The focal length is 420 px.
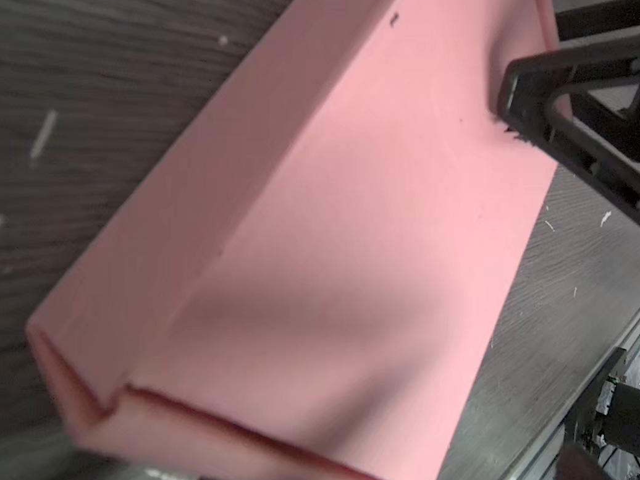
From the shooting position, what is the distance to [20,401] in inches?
3.72

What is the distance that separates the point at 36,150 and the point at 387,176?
0.07 meters

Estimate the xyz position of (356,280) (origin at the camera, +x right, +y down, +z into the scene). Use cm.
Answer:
(0.9, 0.8, 9.1)

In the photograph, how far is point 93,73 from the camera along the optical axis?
0.09 meters

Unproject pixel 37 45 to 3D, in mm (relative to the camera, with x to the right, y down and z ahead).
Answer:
(-50, -33, 87)

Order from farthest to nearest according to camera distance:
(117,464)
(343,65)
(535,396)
(535,396), (117,464), (343,65)

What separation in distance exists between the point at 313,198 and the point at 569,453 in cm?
7.4

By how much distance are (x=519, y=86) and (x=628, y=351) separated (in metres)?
0.58

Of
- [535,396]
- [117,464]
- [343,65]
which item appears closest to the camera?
[343,65]

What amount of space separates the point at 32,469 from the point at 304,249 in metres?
0.07

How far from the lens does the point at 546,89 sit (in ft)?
0.34

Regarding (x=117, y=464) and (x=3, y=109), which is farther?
(x=117, y=464)

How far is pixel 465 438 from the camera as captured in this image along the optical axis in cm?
22.3

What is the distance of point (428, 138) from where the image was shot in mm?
99

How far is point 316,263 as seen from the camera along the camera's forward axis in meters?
0.08

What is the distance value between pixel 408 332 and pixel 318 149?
0.05m

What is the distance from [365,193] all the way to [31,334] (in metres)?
0.07

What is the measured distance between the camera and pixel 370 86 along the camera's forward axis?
8.4 centimetres

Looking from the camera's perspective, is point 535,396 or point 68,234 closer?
point 68,234

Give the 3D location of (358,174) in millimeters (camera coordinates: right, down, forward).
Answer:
(9, -13, 87)

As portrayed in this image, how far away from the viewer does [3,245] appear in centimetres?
8.9

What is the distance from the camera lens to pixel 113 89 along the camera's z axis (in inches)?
3.75

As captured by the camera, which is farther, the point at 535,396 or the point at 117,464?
the point at 535,396
